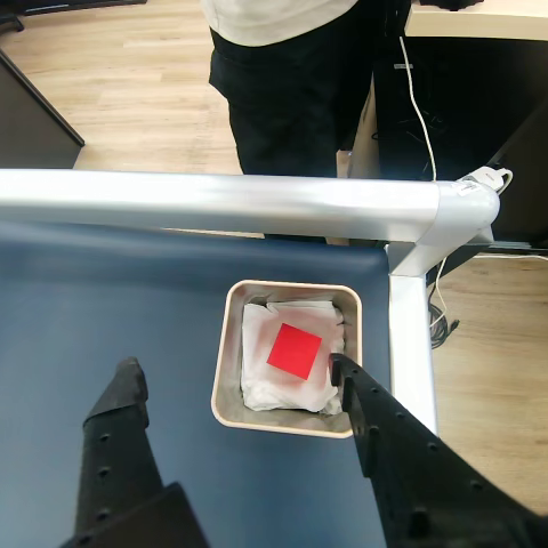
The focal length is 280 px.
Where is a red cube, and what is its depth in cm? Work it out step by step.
Pixel: (293, 353)
Edge pixels: (274, 342), (314, 359)
Apparent span = √((314 − 274)² + (359 − 342)²) = 43 px
Physical span ≈ 2.7 cm
Depth = focal length × physical span / apparent span = 280 × 2.7 / 43 = 17.6 cm
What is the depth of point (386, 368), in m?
0.218
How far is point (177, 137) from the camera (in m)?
1.358
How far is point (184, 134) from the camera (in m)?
1.360
